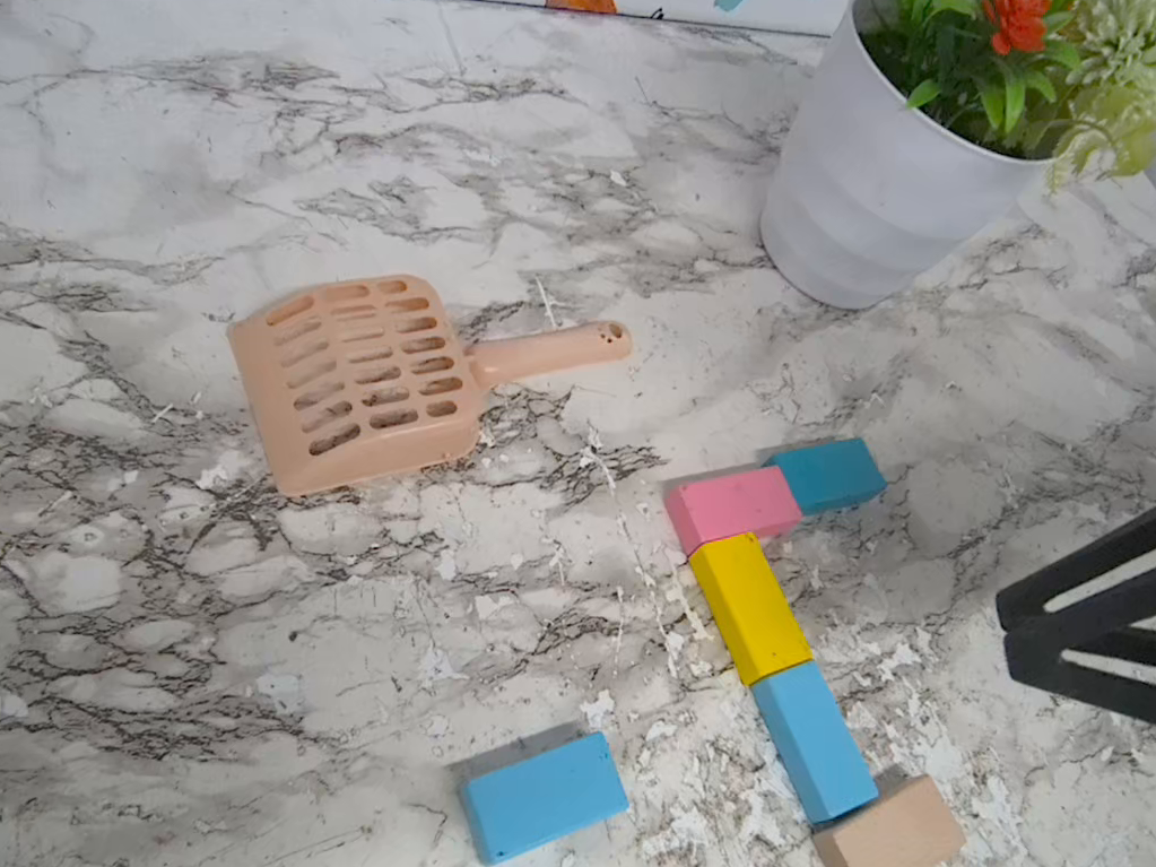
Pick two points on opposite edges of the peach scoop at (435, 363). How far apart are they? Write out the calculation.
Physical size ~ 8.3 cm
Edges: (415, 277), (458, 458)
Size in pixels = sqrt((458 - 415)**2 + (458 - 277)**2) = 186 px
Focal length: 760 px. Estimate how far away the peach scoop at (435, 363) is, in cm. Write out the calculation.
Distance from the camera = focal length * physical size / size in pixels = 760 * 8.3 / 186 = 33.9 cm
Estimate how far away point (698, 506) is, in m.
0.350
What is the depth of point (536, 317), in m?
0.395
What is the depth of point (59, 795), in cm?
25.4
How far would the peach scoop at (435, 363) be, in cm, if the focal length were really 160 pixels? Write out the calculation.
Distance from the camera = focal length * physical size / size in pixels = 160 * 8.3 / 186 = 7.1 cm
